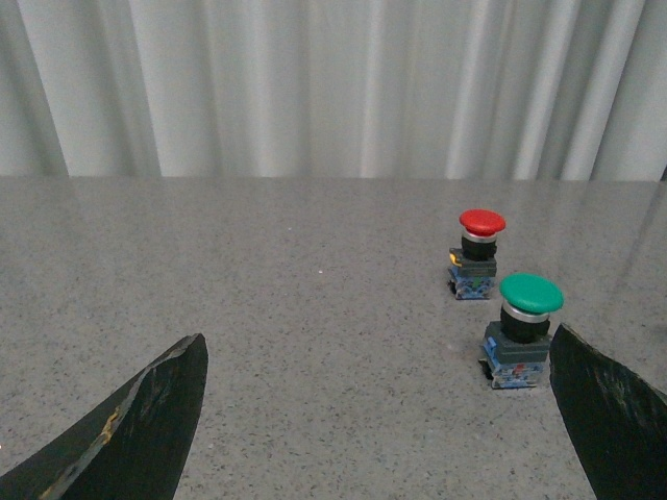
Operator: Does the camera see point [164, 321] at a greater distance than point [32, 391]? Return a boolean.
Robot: True
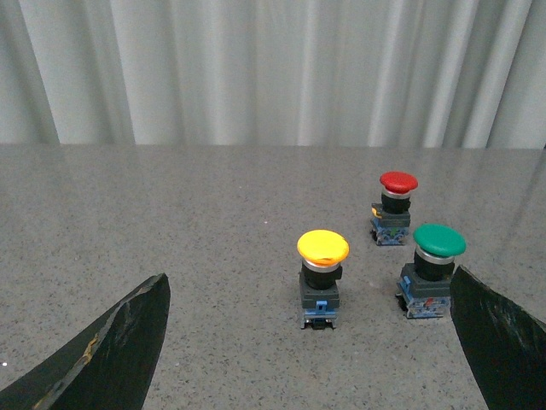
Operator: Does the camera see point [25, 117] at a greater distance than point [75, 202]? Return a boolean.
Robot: True
